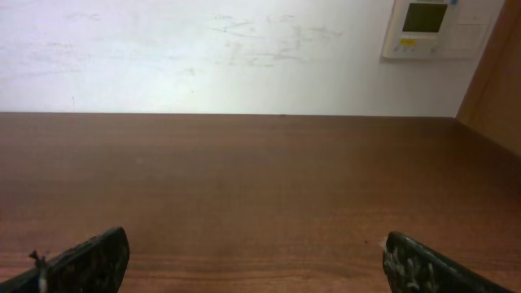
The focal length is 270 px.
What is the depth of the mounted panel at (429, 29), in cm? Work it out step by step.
True size ≈ 21.7 cm
Endpoints: (387, 29), (487, 29)
Size in pixels = 487 − 387 = 100 px
Depth = focal length × true size ÷ size in pixels = 270 × 21.7 ÷ 100 = 58.6 cm
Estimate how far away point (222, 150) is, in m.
0.479
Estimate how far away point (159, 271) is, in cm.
26.9
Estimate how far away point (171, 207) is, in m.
0.349
